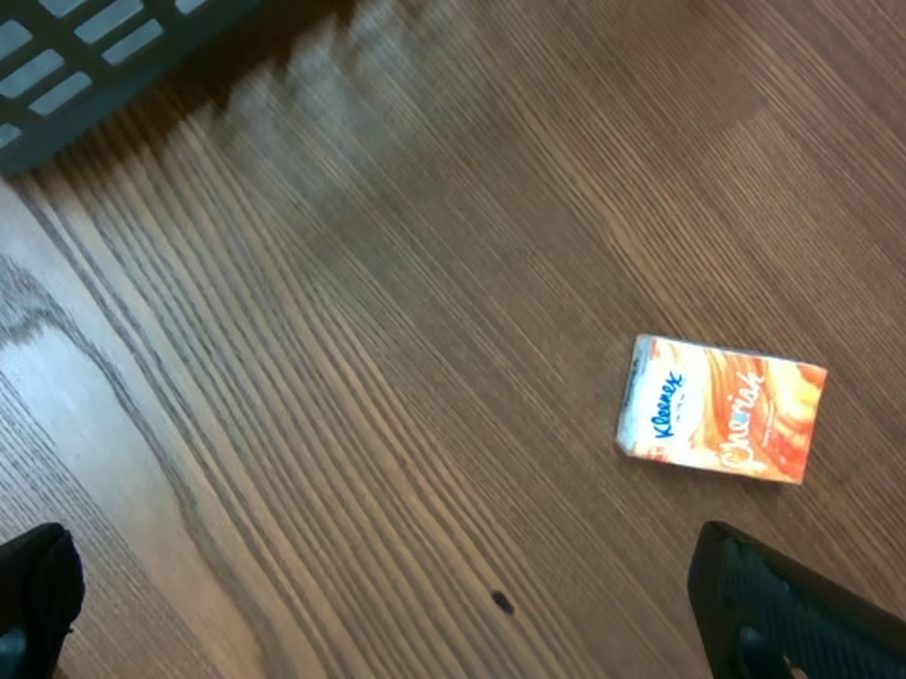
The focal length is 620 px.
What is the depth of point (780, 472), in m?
0.251
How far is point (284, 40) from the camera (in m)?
0.293
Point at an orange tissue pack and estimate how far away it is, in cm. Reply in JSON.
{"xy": [718, 414], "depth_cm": 25.3}
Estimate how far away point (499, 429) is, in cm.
28.7
